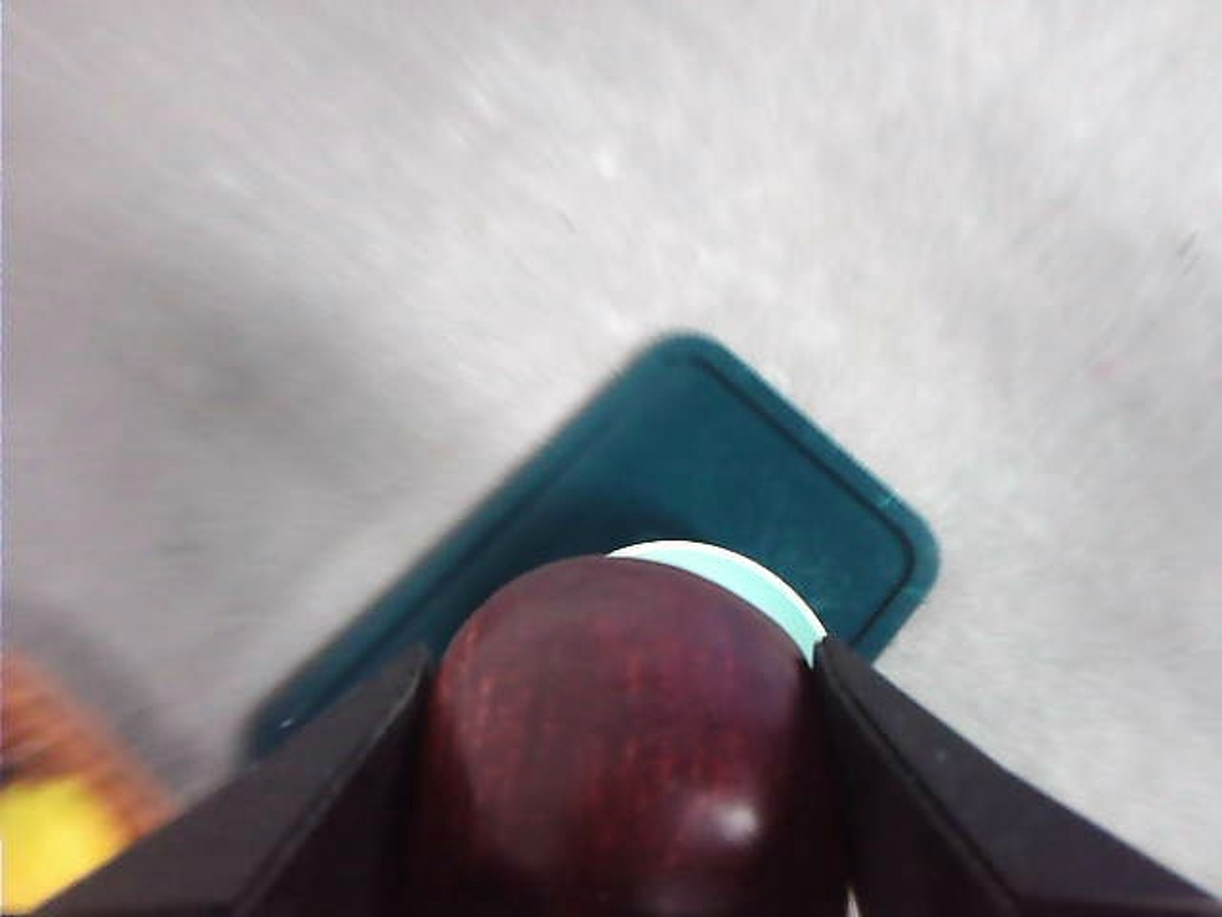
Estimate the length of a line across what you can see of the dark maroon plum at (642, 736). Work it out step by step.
Physical size ≈ 4.7 cm
Endpoints: (424, 736), (820, 736)
Size in pixels = 820 − 424 = 396 px
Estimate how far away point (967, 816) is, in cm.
7.8
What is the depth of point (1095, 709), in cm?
37.0
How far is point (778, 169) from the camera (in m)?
0.44
